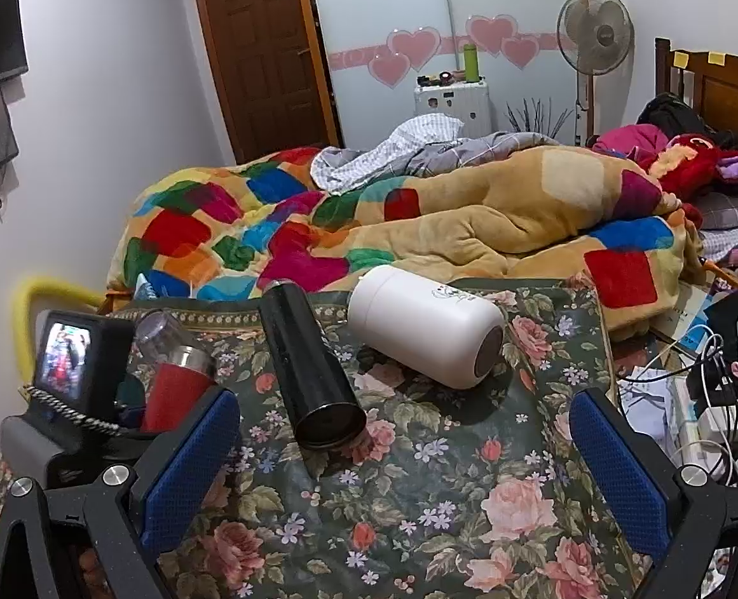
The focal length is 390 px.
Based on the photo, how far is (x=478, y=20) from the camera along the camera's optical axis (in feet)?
5.285

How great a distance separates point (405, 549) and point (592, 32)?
1829 mm

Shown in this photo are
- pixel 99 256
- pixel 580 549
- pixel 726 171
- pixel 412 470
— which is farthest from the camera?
pixel 99 256

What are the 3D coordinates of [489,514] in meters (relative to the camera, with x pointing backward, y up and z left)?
(-0.249, -0.160, -0.085)

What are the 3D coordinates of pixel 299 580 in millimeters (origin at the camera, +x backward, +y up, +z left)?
(-237, -210, 56)

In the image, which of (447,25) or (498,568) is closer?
(498,568)

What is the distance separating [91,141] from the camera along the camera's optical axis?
1386 millimetres

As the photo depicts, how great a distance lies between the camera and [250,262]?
2.774 feet

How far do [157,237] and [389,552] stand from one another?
806mm

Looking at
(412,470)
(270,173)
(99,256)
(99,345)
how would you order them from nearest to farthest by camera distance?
1. (99,345)
2. (412,470)
3. (270,173)
4. (99,256)

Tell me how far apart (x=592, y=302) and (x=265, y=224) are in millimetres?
740

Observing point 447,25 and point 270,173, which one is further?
point 447,25

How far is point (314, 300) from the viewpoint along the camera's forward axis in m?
0.585

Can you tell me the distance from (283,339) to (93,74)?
6.367 ft

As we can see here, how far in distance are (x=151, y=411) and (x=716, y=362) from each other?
0.660 m

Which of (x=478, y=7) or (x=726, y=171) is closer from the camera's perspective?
(x=726, y=171)

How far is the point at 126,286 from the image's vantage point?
33.25 inches

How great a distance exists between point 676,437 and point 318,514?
1.538 feet

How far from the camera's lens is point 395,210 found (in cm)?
80.5

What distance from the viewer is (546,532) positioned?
0.224 meters

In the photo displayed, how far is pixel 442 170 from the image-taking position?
80.5 centimetres

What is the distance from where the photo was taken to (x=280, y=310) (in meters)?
0.394

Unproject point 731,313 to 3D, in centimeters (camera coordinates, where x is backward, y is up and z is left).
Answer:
(-47.2, -3.5, -63.6)
